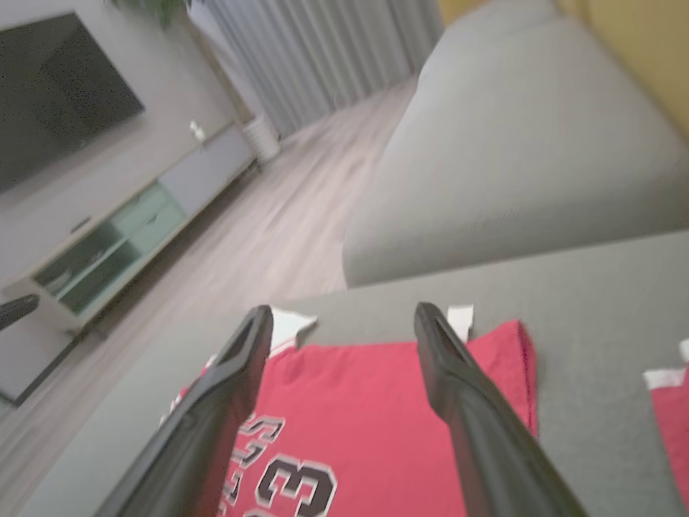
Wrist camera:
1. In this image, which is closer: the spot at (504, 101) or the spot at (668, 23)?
spot at (668, 23)
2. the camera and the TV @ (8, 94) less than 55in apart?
no
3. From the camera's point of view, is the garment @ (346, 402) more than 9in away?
yes
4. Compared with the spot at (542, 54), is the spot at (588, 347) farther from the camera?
no
